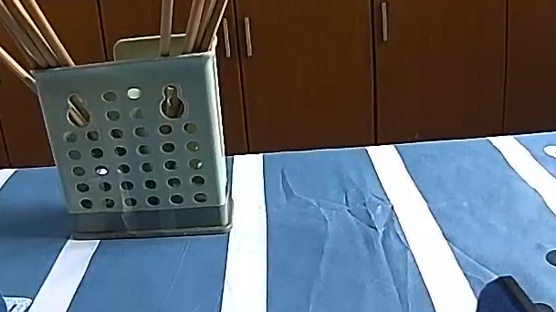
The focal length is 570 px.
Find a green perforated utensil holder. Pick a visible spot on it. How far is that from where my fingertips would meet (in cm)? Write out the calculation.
Where the fingertips would meet: at (248, 280), depth ≈ 12.9 cm
Green perforated utensil holder: at (135, 130), depth ≈ 39.8 cm
Ahead = object depth - fingertip depth = 39.8 - 12.9 = 26.9 cm
Right of the fingertips ≈ -7.9 cm
Down from the fingertips ≈ -3.2 cm
Distance = √(ahead² + right² + down²) = √(26.9² + (-7.9)² + (-3.2)²) = 28.2 cm
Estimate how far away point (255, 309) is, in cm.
33.7
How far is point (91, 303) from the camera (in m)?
0.35
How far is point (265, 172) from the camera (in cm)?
51.7
